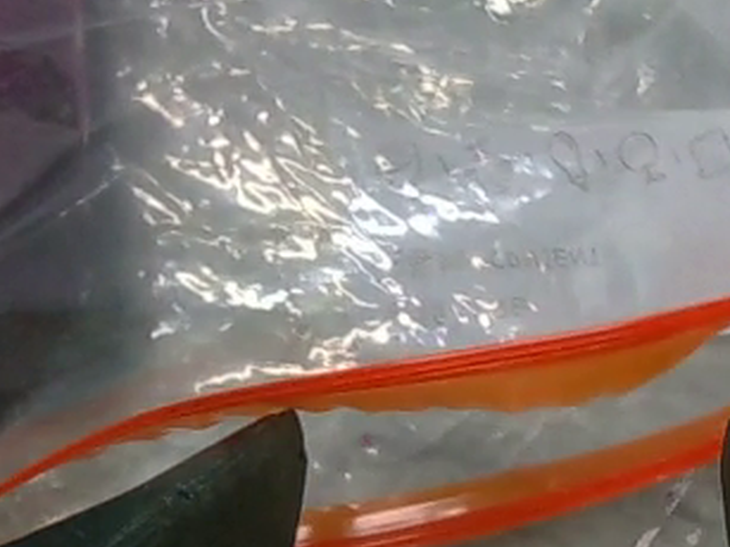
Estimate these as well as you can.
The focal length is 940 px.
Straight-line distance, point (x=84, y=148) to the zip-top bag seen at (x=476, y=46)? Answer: Somewhere around 8 cm.
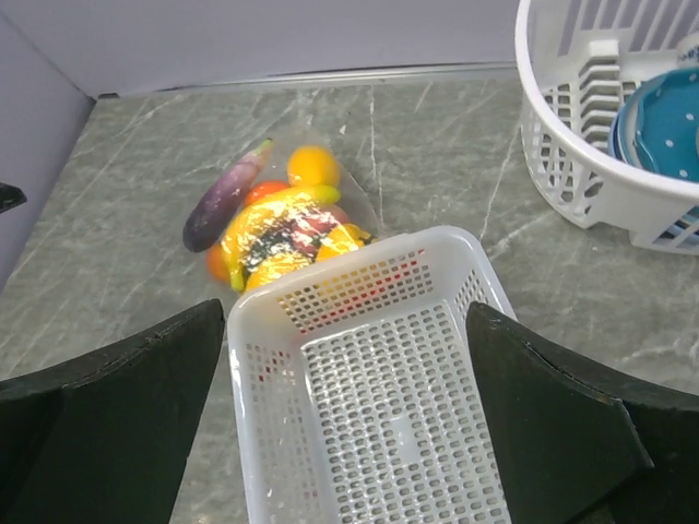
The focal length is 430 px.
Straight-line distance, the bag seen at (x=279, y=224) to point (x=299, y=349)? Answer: Somewhere around 15 cm.
